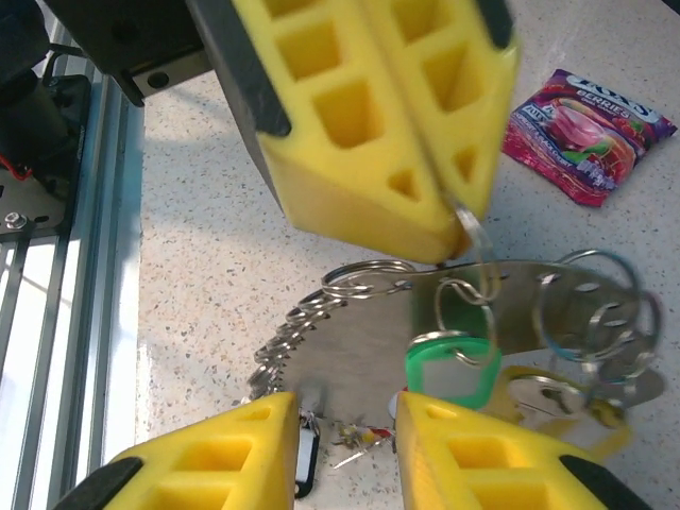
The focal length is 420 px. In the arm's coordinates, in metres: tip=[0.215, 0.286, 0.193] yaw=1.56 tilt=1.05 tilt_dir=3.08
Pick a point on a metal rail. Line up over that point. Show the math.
Metal rail: pixel (53, 266)
Spot straight below the gripper: (325, 489)
Error right in the picture ≈ -0.210 m
Error up in the picture ≈ 0.150 m
Picture right, in the arm's axes = (cos(yaw), sin(yaw)) = (cos(1.56), sin(1.56)) = (0.011, 1.000)
Picture up, in the arm's axes = (-sin(yaw), cos(yaw)) = (-1.000, 0.011)
Move = error right * picture right + error up * picture up = -0.210 * (0.011, 1.000) + 0.150 * (-1.000, 0.011) = (-0.152, -0.208) m
Goal = tip + move = (0.215, 0.286) + (-0.152, -0.208) = (0.063, 0.078) m
Distance to move = sqrt((-0.152)^2 + (-0.208)^2) = 0.258 m
Already lined up (within 0.02 m)? 0.258 >= 0.02, so no
